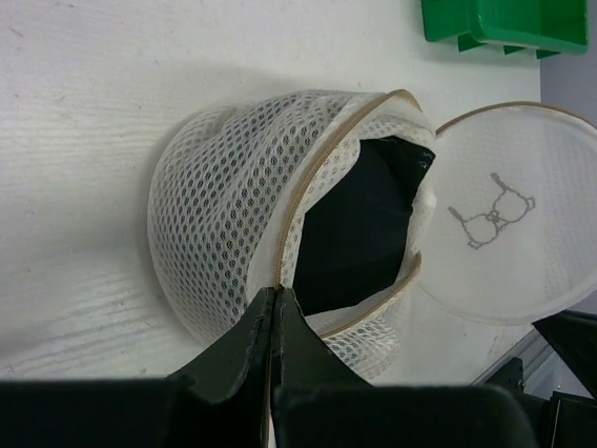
farthest of the surface at (73, 170) and the surface at (201, 345): the surface at (201, 345)
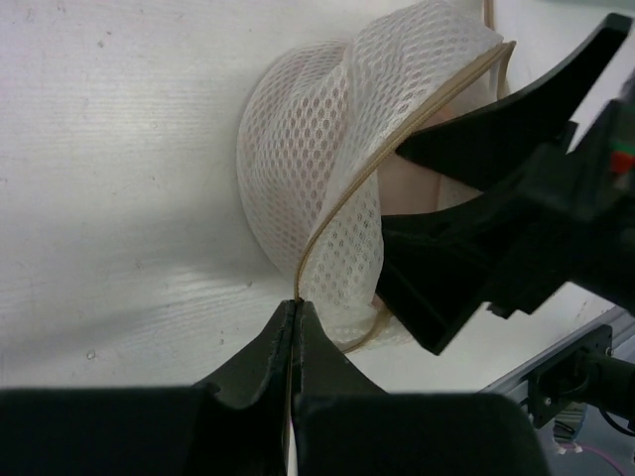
farthest of the surface at (188, 112) and the surface at (485, 230): the surface at (188, 112)
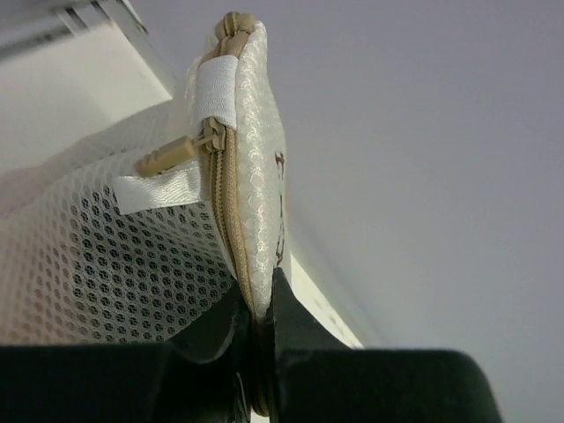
farthest of the surface at (319, 386) and the surface at (38, 269): the surface at (38, 269)
